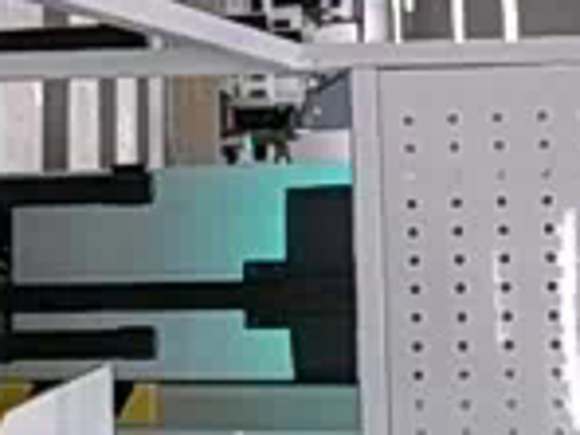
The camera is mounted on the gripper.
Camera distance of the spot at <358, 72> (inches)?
About 19.5in
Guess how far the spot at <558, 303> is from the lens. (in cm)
About 48.9cm
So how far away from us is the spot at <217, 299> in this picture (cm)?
About 138.8cm
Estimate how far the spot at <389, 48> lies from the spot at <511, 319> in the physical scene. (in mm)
About 167mm
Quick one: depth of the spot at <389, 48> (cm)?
About 49.5cm
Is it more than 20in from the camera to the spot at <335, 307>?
Yep
